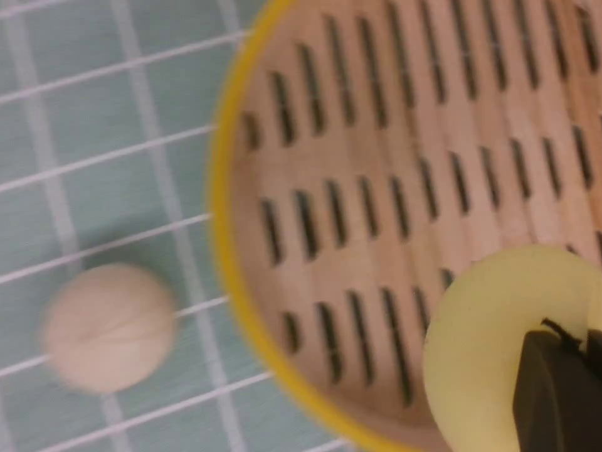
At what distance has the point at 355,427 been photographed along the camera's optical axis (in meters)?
0.203

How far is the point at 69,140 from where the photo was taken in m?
0.265

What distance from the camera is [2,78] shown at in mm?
266

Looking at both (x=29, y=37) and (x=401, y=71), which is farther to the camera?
(x=29, y=37)

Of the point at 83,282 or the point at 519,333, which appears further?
the point at 83,282

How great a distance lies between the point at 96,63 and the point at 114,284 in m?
0.102

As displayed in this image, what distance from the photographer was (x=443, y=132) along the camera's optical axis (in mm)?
240

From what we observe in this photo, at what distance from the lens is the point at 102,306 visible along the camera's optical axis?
243mm

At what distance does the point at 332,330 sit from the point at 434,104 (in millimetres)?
106

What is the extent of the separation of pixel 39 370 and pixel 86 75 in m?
0.133

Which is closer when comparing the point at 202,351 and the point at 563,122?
the point at 563,122

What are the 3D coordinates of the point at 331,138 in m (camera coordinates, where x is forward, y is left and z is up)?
(0.240, -0.013, 0.037)

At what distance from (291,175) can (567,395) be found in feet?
0.537

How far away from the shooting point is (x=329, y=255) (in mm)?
231

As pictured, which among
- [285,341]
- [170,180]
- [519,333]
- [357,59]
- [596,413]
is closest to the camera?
[596,413]

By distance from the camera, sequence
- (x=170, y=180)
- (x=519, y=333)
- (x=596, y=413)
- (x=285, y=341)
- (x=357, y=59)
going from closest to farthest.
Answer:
(x=596, y=413), (x=519, y=333), (x=285, y=341), (x=357, y=59), (x=170, y=180)

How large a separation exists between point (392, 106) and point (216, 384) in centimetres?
14.6

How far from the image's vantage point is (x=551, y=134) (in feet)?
0.767

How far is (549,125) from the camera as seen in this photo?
0.769 feet

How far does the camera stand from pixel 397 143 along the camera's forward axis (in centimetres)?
24.0

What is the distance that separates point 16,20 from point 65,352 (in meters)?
0.151

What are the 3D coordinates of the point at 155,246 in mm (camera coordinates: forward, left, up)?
(262, 65, -9)

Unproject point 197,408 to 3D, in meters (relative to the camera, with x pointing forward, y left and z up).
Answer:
(0.257, 0.046, -0.082)
